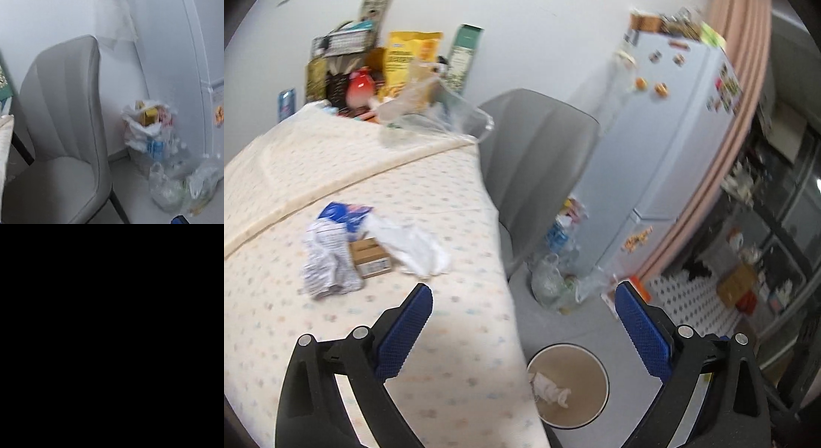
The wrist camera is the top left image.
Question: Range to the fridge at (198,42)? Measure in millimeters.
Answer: Roughly 743mm.

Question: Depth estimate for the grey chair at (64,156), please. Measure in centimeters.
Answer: Approximately 88.5cm.

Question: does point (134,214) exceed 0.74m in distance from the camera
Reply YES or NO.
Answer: YES

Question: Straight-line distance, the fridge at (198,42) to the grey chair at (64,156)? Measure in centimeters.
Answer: I'd say 73.0cm.

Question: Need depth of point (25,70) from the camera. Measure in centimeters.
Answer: I'd say 103.9cm.

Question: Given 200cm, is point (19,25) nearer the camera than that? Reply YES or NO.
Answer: YES

